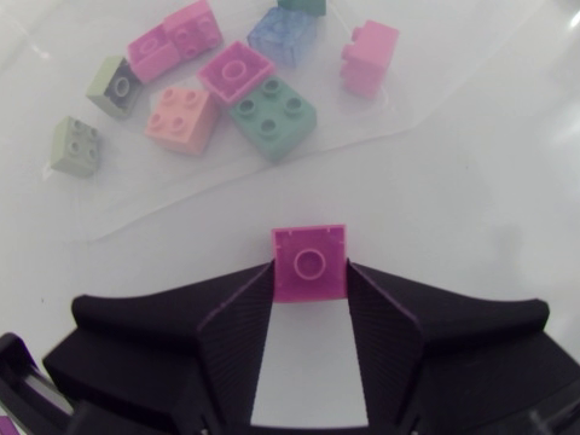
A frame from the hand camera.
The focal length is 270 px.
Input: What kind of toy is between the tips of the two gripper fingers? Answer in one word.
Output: Brick
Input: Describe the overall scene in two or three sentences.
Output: A gripper with two dark fingers has a magenta toy brick between its tips, above a pale surface. Beyond it, a group of pink, salmon, green and blue toy bricks lies on what looks like a clear plastic sheet or bag.
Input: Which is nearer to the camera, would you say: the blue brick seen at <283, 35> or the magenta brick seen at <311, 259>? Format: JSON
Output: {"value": "magenta brick"}
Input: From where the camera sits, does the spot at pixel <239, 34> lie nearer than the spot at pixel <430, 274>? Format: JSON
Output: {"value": false}
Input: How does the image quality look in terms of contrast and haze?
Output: The image looks hazy and low in contrast, especially toward the top.
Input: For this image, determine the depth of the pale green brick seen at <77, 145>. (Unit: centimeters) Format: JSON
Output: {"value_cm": 13.1}
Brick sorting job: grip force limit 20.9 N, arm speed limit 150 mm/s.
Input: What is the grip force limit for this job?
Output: 20.9 N
